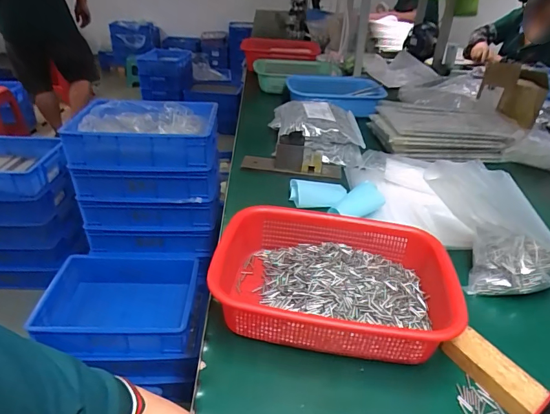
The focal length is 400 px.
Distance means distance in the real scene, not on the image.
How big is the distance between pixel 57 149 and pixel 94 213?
0.363 m

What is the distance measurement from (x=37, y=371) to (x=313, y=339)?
0.906ft

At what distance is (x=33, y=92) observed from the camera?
2.438 m

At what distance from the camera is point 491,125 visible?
0.965m

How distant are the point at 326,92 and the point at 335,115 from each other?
0.733 feet

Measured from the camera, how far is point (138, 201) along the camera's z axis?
1166 mm

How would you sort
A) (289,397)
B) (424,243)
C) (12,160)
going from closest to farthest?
(289,397)
(424,243)
(12,160)

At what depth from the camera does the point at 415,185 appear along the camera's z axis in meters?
0.788

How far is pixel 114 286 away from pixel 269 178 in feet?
2.464

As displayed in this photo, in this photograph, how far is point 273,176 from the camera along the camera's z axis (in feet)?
2.724

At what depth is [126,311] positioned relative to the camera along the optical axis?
4.110ft

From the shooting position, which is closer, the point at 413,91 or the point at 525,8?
the point at 413,91

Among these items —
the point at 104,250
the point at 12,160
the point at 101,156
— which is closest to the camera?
the point at 101,156

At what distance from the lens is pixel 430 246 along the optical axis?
21.25 inches

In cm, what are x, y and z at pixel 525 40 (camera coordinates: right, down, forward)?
(110.5, -73.5, 175.2)

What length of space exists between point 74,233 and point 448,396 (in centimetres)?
140.8

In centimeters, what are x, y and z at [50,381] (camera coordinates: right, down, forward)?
(-15.0, 11.6, 26.2)

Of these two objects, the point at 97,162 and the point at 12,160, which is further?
the point at 12,160

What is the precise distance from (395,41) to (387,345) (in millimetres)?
1722

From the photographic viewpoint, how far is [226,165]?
2.256 metres

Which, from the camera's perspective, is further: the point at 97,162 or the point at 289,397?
the point at 97,162

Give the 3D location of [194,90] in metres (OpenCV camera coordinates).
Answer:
(-0.552, -0.792, 2.698)

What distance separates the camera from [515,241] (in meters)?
0.555
